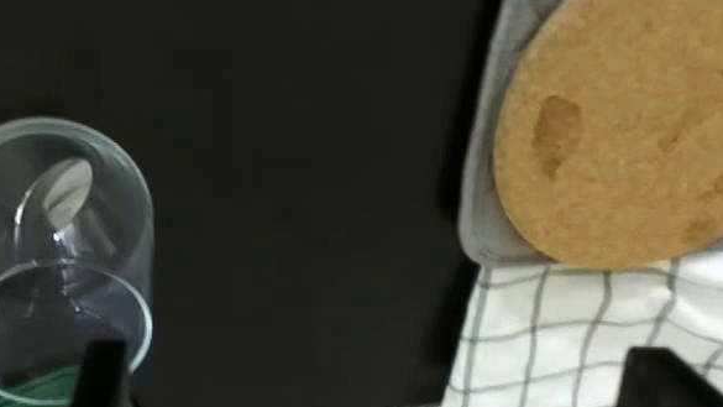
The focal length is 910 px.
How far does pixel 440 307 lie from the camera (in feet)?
1.737

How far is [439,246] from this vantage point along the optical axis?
500 millimetres

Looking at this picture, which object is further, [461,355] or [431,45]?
[461,355]

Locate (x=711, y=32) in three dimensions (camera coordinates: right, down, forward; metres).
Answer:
(0.152, -0.075, 0.447)

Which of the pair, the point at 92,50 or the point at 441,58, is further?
the point at 441,58

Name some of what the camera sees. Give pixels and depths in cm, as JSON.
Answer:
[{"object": "silver spoon", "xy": [68, 193], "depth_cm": 35.6}]

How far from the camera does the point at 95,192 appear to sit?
0.362 metres

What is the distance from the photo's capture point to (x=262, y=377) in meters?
0.520

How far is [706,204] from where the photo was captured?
0.507 m

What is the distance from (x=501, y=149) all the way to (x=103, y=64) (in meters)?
0.188

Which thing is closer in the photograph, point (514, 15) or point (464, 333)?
point (514, 15)

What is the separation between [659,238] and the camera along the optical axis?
0.509 m

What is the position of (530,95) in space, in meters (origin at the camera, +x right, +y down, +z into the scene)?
(0.073, -0.047, 0.432)

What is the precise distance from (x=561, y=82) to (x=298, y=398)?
236 millimetres

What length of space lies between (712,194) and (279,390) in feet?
0.825

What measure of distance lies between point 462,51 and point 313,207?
0.329 ft

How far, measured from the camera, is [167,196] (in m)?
0.424

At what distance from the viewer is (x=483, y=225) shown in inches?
18.77
